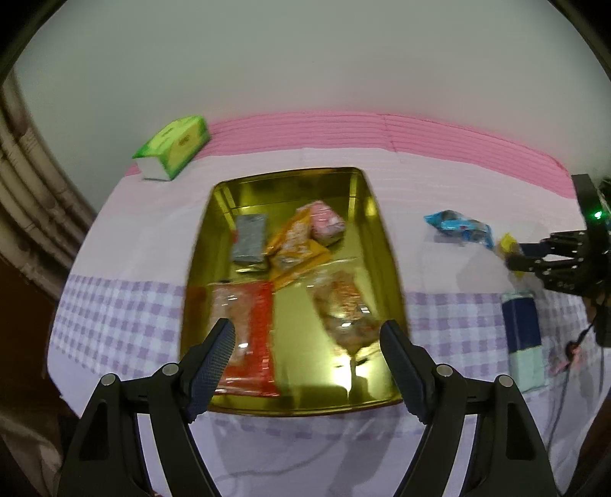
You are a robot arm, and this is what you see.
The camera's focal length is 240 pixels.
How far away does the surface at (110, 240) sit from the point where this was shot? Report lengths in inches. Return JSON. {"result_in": 11.6}
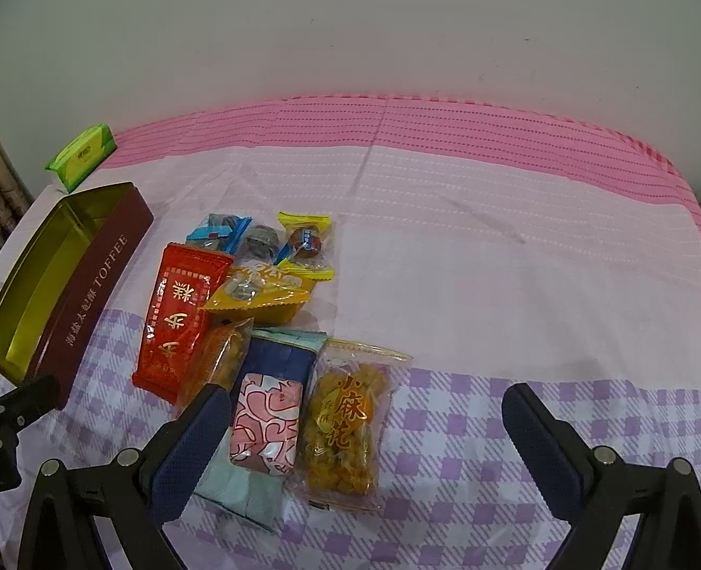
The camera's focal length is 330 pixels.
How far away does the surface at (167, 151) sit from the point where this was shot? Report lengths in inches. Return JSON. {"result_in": 16.0}
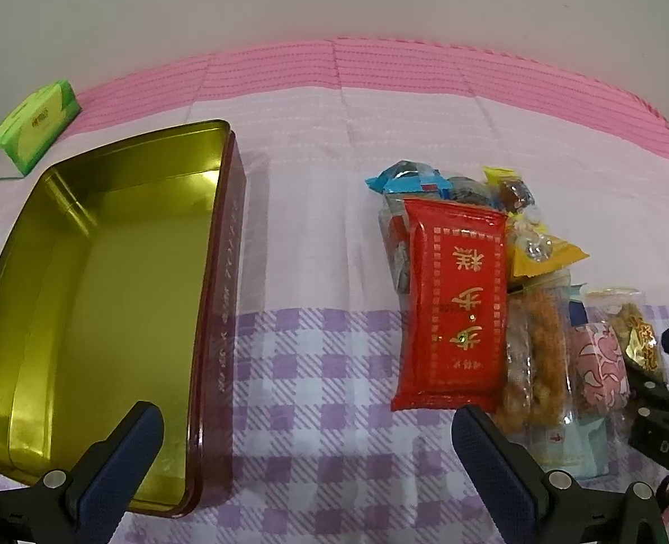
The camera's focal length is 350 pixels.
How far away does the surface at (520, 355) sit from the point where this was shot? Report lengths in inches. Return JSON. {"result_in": 6.1}
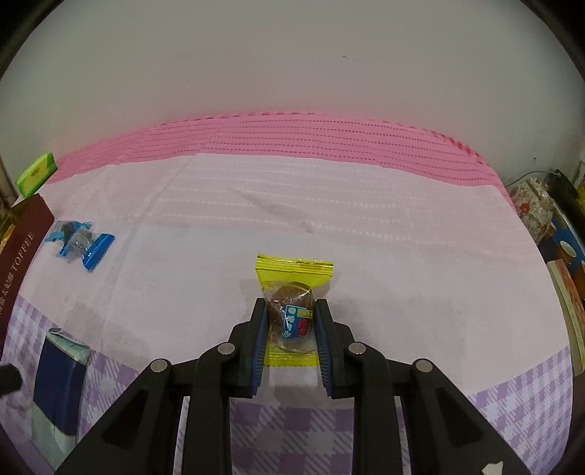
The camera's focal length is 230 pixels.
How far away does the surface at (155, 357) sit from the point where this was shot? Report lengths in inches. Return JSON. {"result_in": 4.0}
